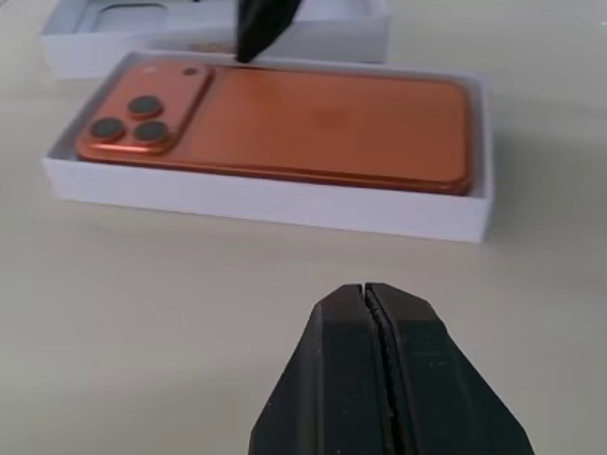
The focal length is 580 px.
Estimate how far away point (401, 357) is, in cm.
7.1
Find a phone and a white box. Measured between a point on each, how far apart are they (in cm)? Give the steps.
Phone: at (340, 128), depth ≈ 23.3 cm
White box: at (115, 11), depth ≈ 34.2 cm
Offset in the image plane ≈ 15.9 cm
Depth offset = 34.2 − 23.3 = 10.9 cm
Total distance = √(offset in the image plane² + depth offset²) = √(15.9² + 10.9²) = 19.3 cm
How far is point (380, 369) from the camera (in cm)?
7.0
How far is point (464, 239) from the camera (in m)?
0.21
